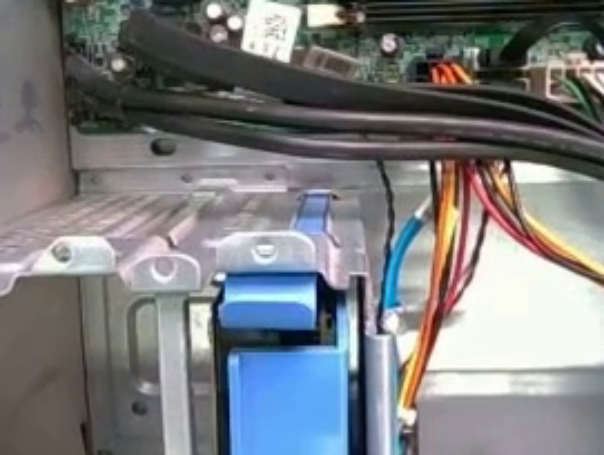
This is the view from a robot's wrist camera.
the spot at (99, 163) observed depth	30.2 centimeters
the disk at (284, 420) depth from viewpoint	15.7 centimeters
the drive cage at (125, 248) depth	15.9 centimeters
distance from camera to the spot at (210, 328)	15.8 centimeters
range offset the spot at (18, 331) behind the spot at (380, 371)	8.6 centimeters
